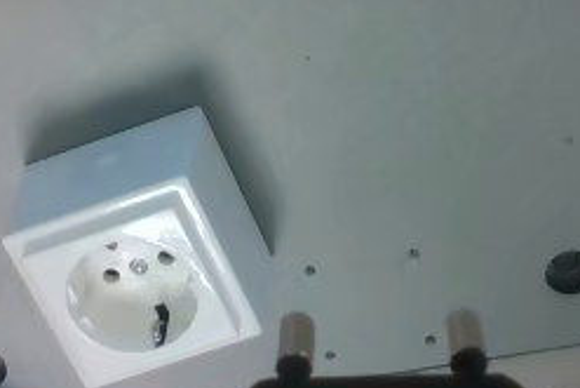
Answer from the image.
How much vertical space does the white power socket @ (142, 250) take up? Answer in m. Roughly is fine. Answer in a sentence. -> As it sits, the white power socket @ (142, 250) is 0.05 m tall.
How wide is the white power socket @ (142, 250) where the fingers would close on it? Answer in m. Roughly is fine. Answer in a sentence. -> Side to side, the width of the white power socket @ (142, 250) is about 0.07 m.
